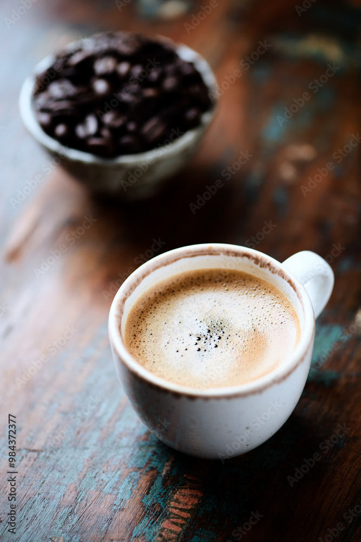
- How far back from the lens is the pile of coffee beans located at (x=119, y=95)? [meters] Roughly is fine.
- 0.43 meters
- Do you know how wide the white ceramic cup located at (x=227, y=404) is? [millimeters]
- 79 millimeters
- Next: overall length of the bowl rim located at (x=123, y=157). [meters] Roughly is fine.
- 0.10 meters
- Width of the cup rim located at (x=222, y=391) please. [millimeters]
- 77 millimeters
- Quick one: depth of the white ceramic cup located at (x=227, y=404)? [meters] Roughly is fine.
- 0.29 meters
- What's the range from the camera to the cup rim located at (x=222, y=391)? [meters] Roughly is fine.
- 0.29 meters
